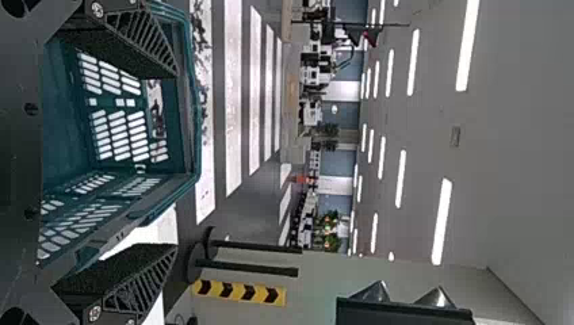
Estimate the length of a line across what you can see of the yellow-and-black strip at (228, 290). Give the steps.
Physical size ≈ 78.7 cm
Edge pixels: (192, 287), (285, 297)
Size in pixels = √((285 − 192)² + (297 − 287)²) = 94 px
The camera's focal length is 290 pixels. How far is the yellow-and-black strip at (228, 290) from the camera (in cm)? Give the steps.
Depth = focal length × physical size ÷ size in pixels = 290 × 78.7 ÷ 94 = 242.8 cm
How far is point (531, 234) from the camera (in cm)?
229.0
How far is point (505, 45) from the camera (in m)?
2.799
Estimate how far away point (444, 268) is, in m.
2.829
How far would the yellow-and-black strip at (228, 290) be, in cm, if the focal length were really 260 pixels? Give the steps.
Depth = focal length × physical size ÷ size in pixels = 260 × 78.7 ÷ 94 = 217.7 cm
